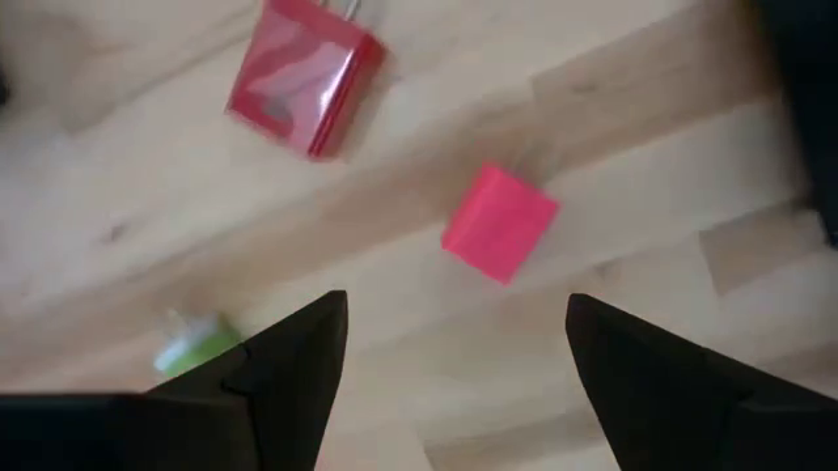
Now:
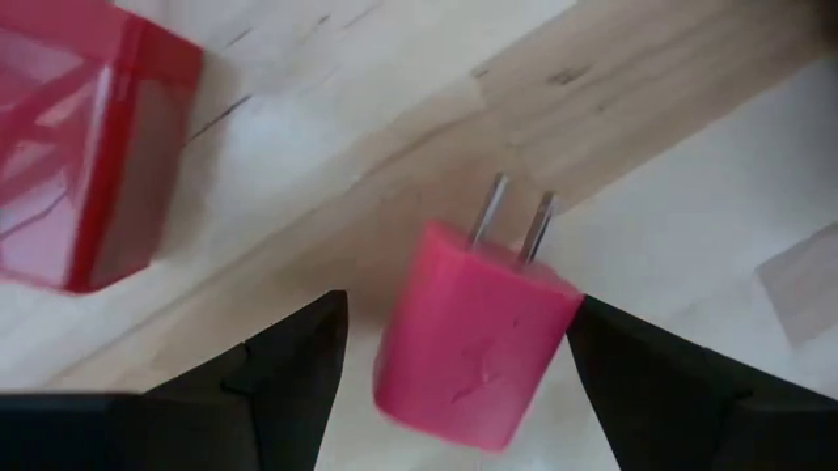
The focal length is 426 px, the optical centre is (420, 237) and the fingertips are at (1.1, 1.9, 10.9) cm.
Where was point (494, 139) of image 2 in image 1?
[534, 119]
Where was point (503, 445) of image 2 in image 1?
[508, 278]
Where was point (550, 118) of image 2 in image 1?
[572, 111]
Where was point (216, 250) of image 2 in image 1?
[365, 160]
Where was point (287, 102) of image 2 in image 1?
[421, 83]
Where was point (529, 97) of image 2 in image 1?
[561, 97]
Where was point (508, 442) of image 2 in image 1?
[512, 278]
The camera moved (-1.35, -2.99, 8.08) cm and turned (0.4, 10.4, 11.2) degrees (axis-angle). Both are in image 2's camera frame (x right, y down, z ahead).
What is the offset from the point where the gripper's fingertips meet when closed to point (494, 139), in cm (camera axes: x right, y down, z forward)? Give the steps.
Match in image 1: (534, 119)
Lens distortion: small
With the camera's turn undone = (534, 119) rotated by (-0.4, -10.4, -11.2) degrees = (431, 113)
Parallax in x = 431 - 494 = -63 px
Pixels from centre = 431 - 420 = 11 px
Depth = (focal length * move right - pixels from centre * move ahead) / parallax = (426 * (-1.35) - 11 * 8.08) / (-63) = (-575.1 - 88.88) / (-63) = -663.98 / (-63) = 10.5 cm
Right of the camera = (x - centre x) * depth / focal length = (494 - 420) * 10.5 / 426 = 1.8 cm
Down from the camera = (y - centre y) * depth / focal length = (139 - 237) * 10.5 / 426 = -2.4 cm
From the fingertips = (right, down, depth) - fingertips = (1.8, -2.4, 10.5) - (1.1, 1.9, 10.9) = (0.7, -4.3, -0.4) cm
Between the fingers? no
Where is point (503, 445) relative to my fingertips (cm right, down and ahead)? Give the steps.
Match in image 1: (508, 278)
Lens distortion: small
With the camera's turn undone = (508, 278) rotated by (-0.4, -10.4, -11.2) degrees = (436, 270)
Parallax in y = 270 - 445 = -175 px
Pixels from centre = 270 - 237 = 33 px
Depth = (focal length * move down - pixels from centre * move ahead) / parallax = (426 * (-2.99) - 33 * 8.08) / (-175) = (-1273.74 - 266.64) / (-175) = -1540.38 / (-175) = 8.8 cm
Right of the camera = (x - centre x) * depth / focal length = (503 - 420) * 8.8 / 426 = 1.7 cm
Down from the camera = (y - centre y) * depth / focal length = (445 - 237) * 8.8 / 426 = 4.3 cm
From the fingertips = (right, down, depth) - fingertips = (1.7, 4.3, 8.8) - (1.1, 1.9, 10.9) = (0.6, 2.4, -2.1) cm
Between the fingers? maybe
